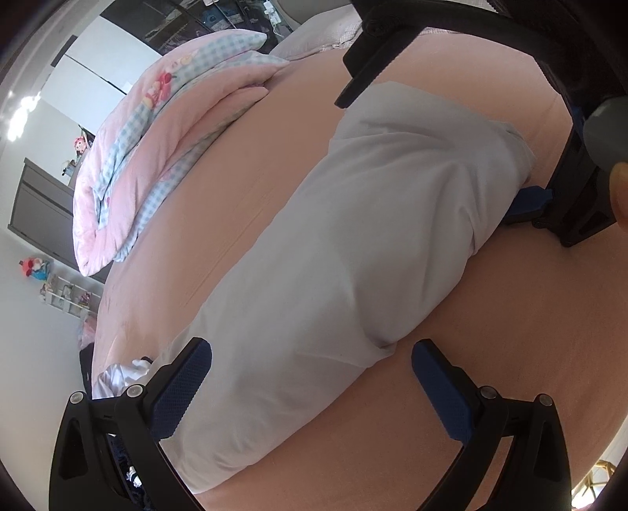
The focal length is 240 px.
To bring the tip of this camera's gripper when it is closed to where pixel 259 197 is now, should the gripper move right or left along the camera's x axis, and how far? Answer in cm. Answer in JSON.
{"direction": "left", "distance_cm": 6.2}

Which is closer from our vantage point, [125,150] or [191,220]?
[191,220]

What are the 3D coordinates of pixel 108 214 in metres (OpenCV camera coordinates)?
(-0.652, -0.178, 0.563)

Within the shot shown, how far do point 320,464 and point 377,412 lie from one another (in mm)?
52

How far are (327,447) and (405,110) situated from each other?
21.1 cm

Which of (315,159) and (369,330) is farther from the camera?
(315,159)

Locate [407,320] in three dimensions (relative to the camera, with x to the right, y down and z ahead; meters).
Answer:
(0.047, 0.025, 0.109)

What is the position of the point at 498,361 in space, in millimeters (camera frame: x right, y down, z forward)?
(92, 45, 85)

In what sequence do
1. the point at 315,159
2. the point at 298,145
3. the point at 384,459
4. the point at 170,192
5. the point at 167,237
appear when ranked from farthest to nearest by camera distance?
the point at 170,192, the point at 167,237, the point at 298,145, the point at 315,159, the point at 384,459

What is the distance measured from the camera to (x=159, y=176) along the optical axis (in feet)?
1.94

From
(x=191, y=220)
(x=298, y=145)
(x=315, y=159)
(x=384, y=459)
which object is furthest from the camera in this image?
(x=191, y=220)

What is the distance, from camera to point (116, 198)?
1.737 feet

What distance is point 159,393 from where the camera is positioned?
6.3 cm

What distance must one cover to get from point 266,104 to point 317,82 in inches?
6.55

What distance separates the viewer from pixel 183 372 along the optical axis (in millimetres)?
81

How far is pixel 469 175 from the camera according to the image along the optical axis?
10.0 cm

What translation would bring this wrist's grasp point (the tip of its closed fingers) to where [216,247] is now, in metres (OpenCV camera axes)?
(-0.122, -0.062, 0.168)

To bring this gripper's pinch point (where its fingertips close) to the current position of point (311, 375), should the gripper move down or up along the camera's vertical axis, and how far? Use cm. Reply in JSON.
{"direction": "down", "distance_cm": 2.1}

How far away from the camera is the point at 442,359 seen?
8.5 centimetres

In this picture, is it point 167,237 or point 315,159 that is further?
point 167,237

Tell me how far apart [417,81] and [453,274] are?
0.852 ft

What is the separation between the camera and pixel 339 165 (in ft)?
0.48

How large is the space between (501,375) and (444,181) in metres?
0.10

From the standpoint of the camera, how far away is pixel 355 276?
11.1cm

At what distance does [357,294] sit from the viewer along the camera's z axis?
11.0cm

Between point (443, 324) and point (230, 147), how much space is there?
526 millimetres

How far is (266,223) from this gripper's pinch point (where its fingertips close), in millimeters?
152
